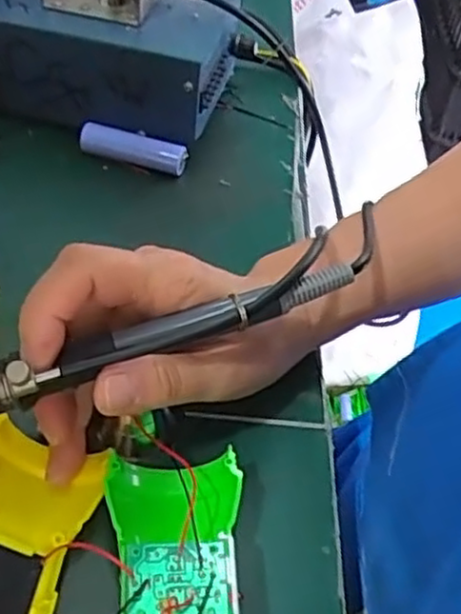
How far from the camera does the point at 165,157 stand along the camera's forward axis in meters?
0.42

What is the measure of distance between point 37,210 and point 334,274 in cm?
21.0

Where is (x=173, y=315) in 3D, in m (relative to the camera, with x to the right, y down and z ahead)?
(-0.022, 0.003, 0.262)

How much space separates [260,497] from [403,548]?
8.2cm

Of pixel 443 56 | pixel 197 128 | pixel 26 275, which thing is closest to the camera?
pixel 26 275

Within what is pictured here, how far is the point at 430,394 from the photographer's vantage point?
235mm

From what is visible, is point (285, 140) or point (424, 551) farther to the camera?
point (285, 140)

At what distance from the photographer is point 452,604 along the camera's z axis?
0.18m

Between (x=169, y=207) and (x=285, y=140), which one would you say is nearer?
(x=169, y=207)

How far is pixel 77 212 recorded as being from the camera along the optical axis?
0.41 metres

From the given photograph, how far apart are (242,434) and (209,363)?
0.202 feet

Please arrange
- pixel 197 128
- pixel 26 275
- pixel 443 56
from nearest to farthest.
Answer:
pixel 26 275 < pixel 197 128 < pixel 443 56

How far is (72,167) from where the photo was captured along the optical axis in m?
0.42

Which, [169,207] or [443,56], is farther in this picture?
[443,56]

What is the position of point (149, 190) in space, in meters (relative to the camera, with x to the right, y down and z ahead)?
(-0.050, -0.072, 0.424)

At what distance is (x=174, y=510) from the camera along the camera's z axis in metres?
0.29

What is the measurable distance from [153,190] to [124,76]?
69 mm

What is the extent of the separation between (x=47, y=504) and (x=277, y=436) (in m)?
0.11

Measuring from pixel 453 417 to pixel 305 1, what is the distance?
107.3 cm

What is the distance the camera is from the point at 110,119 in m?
0.42

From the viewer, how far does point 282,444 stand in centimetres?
31.6

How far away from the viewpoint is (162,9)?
41.4 cm

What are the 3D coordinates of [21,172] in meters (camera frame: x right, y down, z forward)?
(-0.129, -0.083, 0.417)
